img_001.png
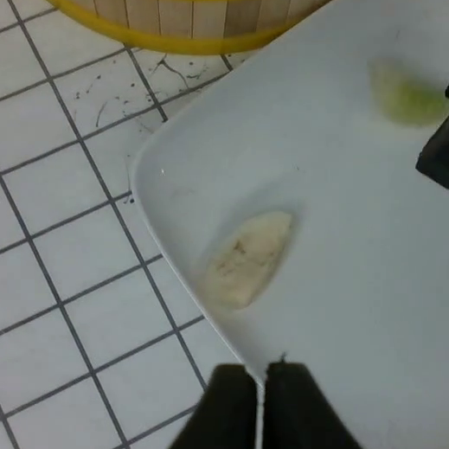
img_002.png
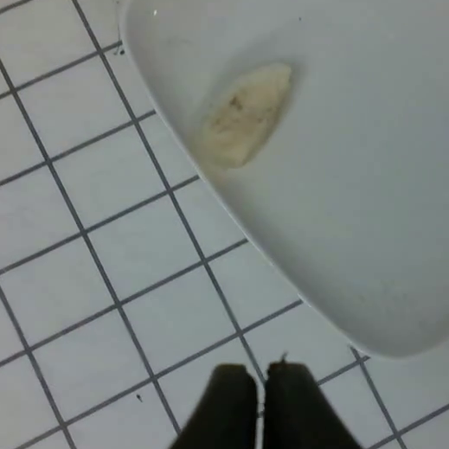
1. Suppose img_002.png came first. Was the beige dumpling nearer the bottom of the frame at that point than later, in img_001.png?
no
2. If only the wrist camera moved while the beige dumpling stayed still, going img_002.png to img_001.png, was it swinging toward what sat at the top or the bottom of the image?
the top
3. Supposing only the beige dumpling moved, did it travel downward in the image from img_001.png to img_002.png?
no
